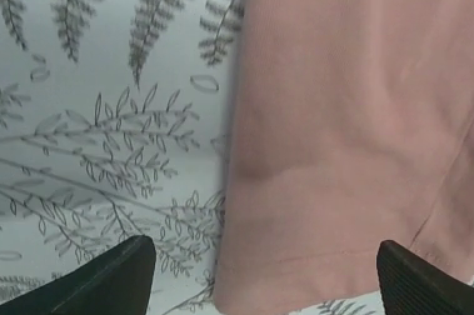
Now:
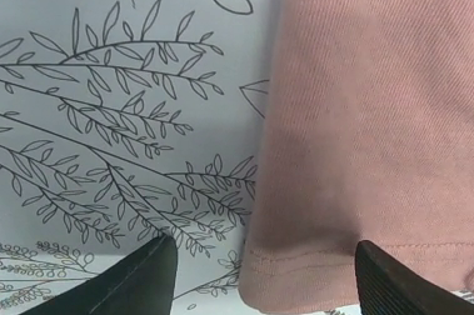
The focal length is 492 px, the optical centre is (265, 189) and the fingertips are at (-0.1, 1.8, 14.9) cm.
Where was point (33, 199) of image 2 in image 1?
[53, 236]
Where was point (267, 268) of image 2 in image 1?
[235, 278]
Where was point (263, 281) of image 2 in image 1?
[233, 290]
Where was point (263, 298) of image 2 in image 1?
[233, 305]
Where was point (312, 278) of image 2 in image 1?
[271, 285]
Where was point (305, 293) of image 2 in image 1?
[267, 299]
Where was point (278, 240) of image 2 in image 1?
[243, 254]
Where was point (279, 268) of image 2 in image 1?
[245, 278]
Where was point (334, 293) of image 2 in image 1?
[289, 298]
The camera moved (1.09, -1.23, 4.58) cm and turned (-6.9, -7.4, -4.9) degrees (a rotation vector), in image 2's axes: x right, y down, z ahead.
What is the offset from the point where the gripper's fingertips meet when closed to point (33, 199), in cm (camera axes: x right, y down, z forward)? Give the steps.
Match in image 1: (53, 236)
Lens distortion: small
Without the rotation = (53, 236) rotated by (6.9, 7.4, 4.9) degrees = (125, 161)
Disparity in x = 125 - 33 = 92 px
Pixels from centre = 125 - 265 = -140 px
Depth = (focal length × move right - pixels from centre × move ahead) / disparity = (492 × 1.09 - (-140) × 4.58) / 92 = (536.28 - (-641.2)) / 92 = 1177.48 / 92 = 12.8 cm
Right of the camera = (x - centre x) × depth / focal length = (33 - 265) × 12.8 / 492 = -6.0 cm
Down from the camera = (y - centre y) × depth / focal length = (199 - 189) × 12.8 / 492 = 0.3 cm
From the fingertips = (right, down, depth) - fingertips = (-6.0, 0.3, 12.8) - (-0.1, 1.8, 14.9) = (-5.9, -1.5, -2.1) cm
Between the fingers? no
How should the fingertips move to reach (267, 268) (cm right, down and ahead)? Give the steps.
Match in image 1: (235, 278)
Lens distortion: small
Without the rotation = (235, 278) rotated by (6.9, 7.4, 4.9) degrees = (294, 218)
Disparity in y = 218 - 268 = -50 px
Pixels from centre = 218 - 189 = 29 px
Depth = (focal length × move down - pixels from centre × move ahead) / disparity = (492 × (-1.23) - 29 × 4.58) / (-50) = (-605.16 - 132.82) / (-50) = -737.98 / (-50) = 14.8 cm
Right of the camera = (x - centre x) × depth / focal length = (267 - 265) × 14.8 / 492 = 0.1 cm
Down from the camera = (y - centre y) × depth / focal length = (268 - 189) × 14.8 / 492 = 2.4 cm
From the fingertips = (right, down, depth) - fingertips = (0.1, 2.4, 14.8) - (-0.1, 1.8, 14.9) = (0.2, 0.6, -0.1) cm
Between the fingers? yes
